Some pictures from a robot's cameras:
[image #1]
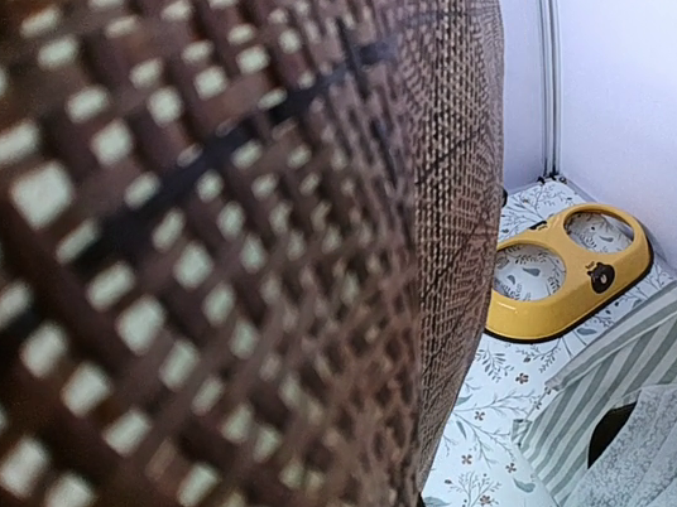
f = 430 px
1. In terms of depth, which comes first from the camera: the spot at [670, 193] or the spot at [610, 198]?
the spot at [670, 193]
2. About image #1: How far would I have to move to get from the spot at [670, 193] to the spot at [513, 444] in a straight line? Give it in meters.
about 0.471 meters
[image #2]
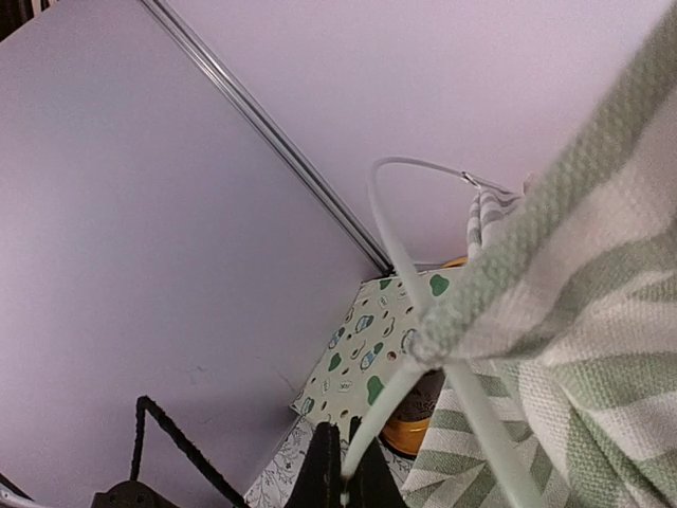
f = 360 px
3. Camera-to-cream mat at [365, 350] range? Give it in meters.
about 0.629 meters
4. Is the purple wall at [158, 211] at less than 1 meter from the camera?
yes
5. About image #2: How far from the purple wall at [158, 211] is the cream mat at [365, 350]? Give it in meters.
about 0.445 meters
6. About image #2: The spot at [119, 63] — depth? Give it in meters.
about 0.527 meters
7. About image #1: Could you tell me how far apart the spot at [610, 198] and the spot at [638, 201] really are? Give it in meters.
about 0.082 meters
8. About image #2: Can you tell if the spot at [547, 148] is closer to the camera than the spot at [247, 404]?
yes
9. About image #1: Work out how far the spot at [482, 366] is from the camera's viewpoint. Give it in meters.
about 0.552 meters
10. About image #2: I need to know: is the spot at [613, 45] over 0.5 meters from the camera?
no
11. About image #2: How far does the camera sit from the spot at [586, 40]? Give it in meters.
about 0.266 meters
